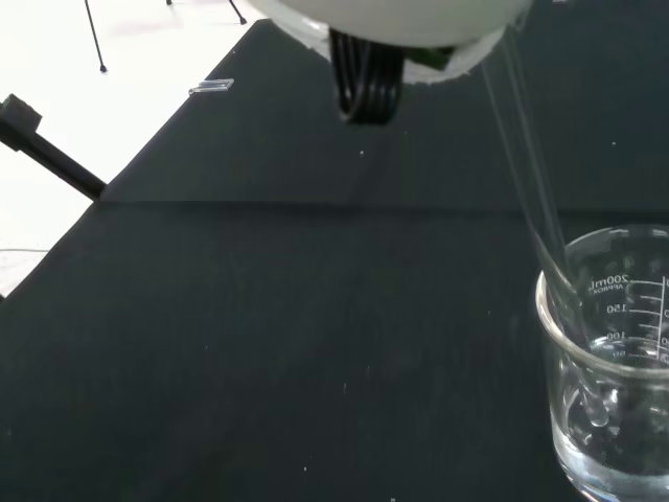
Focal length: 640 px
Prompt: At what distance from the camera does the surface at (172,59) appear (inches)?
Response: 107.0

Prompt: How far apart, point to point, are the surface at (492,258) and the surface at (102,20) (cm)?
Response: 344.8

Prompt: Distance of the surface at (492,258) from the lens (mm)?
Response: 378

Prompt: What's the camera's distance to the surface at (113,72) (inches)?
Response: 109.6

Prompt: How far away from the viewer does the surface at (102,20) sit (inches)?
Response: 131.3

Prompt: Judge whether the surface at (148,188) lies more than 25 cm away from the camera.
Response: Yep

